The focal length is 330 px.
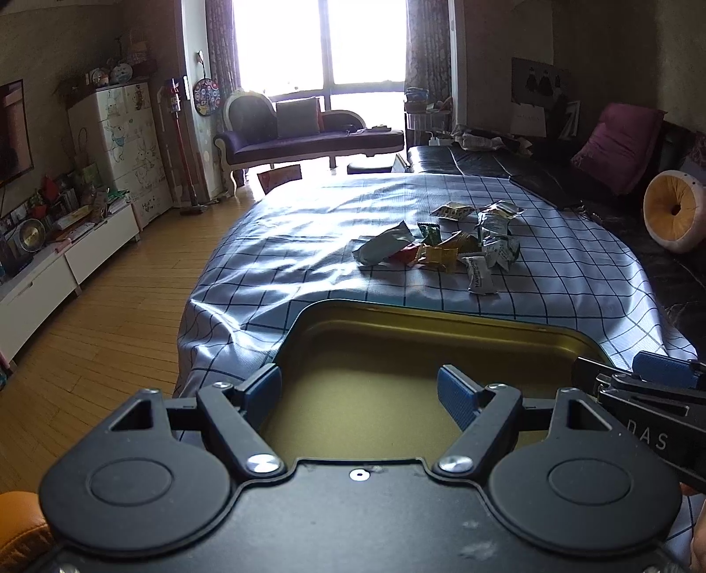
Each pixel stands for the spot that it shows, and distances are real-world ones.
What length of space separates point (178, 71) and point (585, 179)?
119.42 inches

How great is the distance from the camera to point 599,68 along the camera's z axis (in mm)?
1540

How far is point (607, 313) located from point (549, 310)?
89 mm

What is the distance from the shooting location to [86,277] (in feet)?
5.185

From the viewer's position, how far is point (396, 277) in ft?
1.285

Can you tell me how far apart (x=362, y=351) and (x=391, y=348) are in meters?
0.028

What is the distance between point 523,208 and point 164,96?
9.113 feet

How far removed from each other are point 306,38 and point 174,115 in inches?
57.15

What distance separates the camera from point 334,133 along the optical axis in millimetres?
2707

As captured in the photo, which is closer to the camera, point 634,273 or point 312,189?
point 634,273

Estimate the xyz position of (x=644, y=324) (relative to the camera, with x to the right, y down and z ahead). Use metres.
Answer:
(0.318, 0.040, 0.270)

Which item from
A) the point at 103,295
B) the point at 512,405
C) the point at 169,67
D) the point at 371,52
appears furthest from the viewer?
the point at 371,52

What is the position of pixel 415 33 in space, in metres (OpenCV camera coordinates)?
(0.455, -2.182, 2.161)

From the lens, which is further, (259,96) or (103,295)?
(259,96)

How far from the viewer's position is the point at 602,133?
150.0cm

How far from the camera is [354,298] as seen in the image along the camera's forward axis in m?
0.358

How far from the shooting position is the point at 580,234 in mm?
465

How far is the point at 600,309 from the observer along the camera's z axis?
1.074 ft

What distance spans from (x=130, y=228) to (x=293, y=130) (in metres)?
1.674

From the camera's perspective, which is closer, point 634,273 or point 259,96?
point 634,273

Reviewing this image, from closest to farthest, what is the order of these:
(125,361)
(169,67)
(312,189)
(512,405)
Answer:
1. (512,405)
2. (312,189)
3. (125,361)
4. (169,67)

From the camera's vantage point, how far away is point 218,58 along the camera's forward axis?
2303 millimetres

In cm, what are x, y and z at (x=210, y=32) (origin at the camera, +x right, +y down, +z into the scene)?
(-140.3, -237.1, 210.8)
